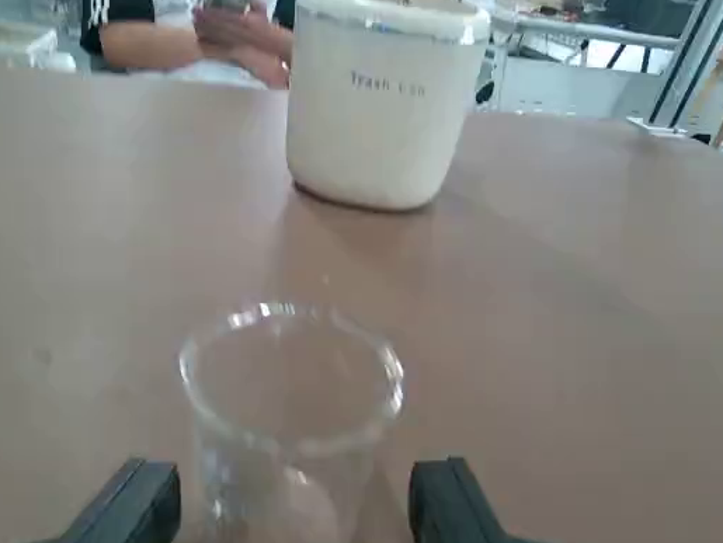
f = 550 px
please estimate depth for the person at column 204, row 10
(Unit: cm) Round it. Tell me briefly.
Somewhere near 99 cm.
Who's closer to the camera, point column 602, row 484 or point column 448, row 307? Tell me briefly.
Point column 602, row 484 is closer.
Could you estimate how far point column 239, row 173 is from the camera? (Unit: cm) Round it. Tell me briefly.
The depth is 43 cm.
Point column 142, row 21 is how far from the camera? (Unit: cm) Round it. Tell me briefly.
That's 108 cm.
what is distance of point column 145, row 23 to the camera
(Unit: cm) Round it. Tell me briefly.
107 cm.
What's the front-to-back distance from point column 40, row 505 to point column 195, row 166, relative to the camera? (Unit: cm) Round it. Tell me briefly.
I'd say 26 cm.
